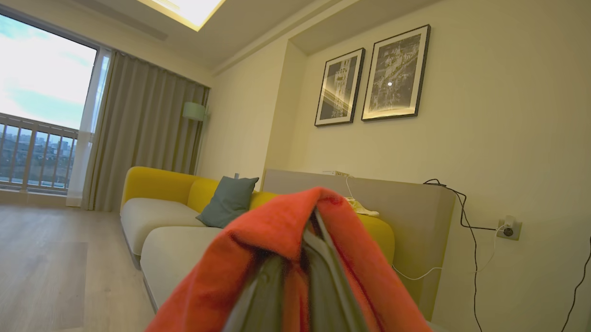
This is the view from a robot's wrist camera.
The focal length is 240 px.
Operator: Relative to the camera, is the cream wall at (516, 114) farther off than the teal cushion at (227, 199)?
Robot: No.
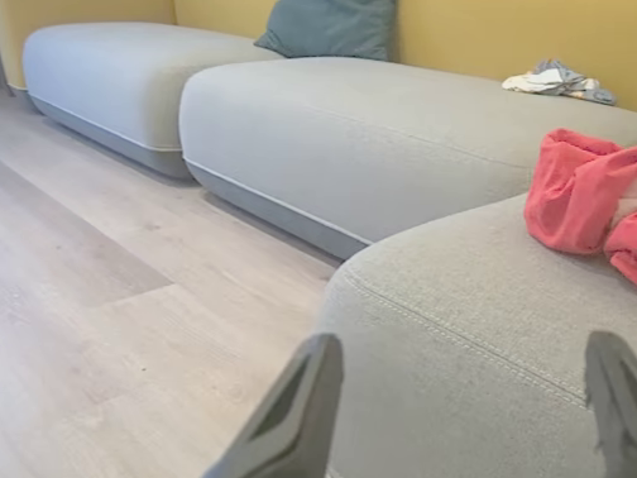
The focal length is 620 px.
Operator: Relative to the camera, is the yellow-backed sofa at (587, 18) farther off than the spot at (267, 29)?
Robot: No.
